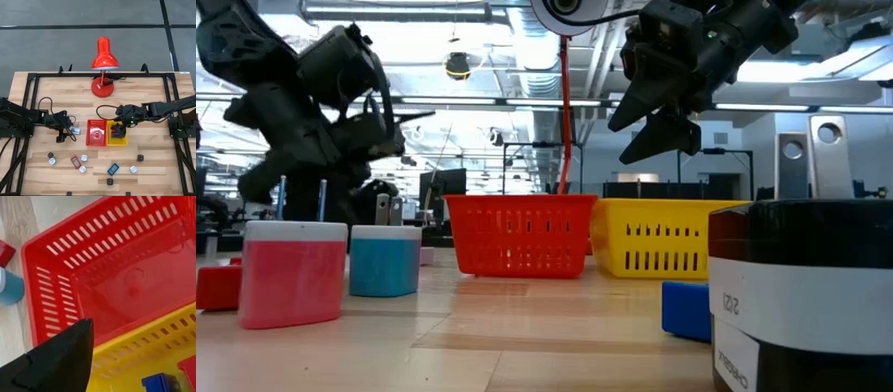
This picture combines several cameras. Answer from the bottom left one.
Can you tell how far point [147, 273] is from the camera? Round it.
25 cm
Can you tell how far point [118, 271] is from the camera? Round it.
27 cm
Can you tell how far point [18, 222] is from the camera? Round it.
36 cm
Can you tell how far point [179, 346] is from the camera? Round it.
21 cm
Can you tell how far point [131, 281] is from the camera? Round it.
26 cm
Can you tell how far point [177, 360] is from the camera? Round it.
22 cm
